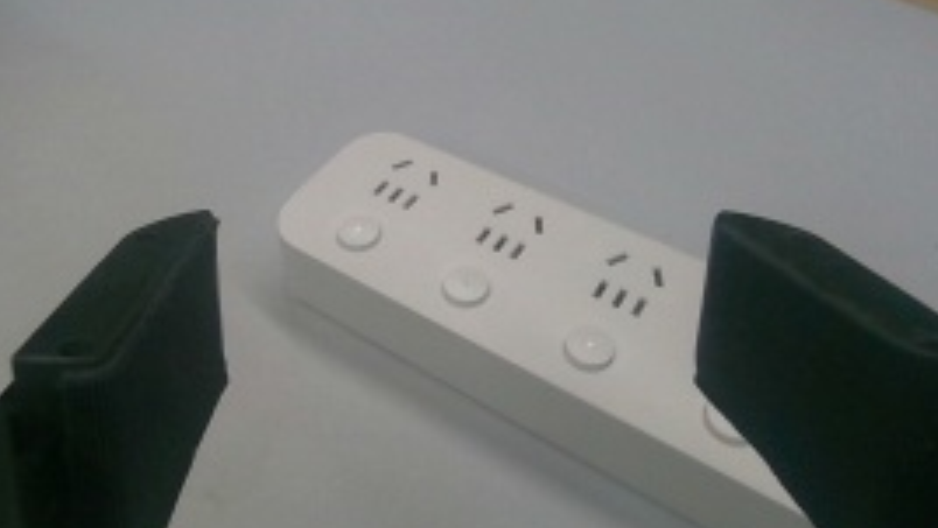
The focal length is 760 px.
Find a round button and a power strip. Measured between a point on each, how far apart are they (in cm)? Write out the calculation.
Round button: pixel (586, 344), depth ≈ 22.1 cm
Power strip: pixel (509, 291), depth ≈ 23.7 cm
Offset across the image ≈ 2.4 cm
Depth offset = 23.7 - 22.1 = 1.6 cm
Straight-line distance = sqrt(offset across the image^2 + depth offset^2) = sqrt(2.4^2 + 1.6^2) = 2.9 cm
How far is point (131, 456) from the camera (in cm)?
6.9
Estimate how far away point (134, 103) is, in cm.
36.3
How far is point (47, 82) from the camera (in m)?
0.377
